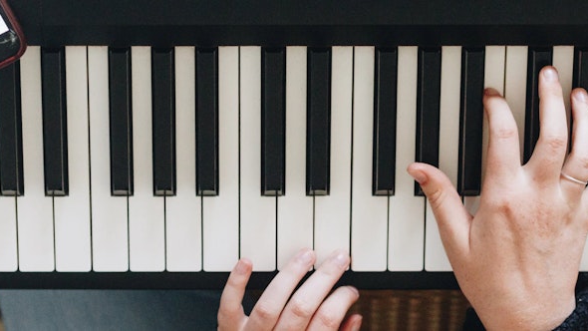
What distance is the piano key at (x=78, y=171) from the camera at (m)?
The camera is 0.868 m from the piano key at (x=78, y=171).
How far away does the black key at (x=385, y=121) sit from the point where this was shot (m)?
Estimated at 0.859 m.
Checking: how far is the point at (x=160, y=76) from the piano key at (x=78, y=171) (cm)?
The distance is about 8.3 cm.
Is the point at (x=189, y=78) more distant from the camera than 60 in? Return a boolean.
false
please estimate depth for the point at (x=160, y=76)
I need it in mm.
850 mm, roughly.
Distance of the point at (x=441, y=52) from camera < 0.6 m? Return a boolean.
false
